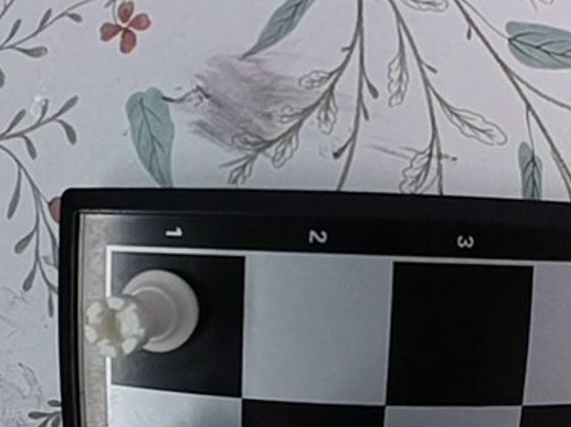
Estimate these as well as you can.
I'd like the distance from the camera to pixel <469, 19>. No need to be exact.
5 in.
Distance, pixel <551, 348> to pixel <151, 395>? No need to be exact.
4 in.
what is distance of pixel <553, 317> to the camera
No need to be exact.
4 in.
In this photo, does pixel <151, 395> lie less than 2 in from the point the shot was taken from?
No.
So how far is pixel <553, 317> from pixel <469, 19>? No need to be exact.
3 in.
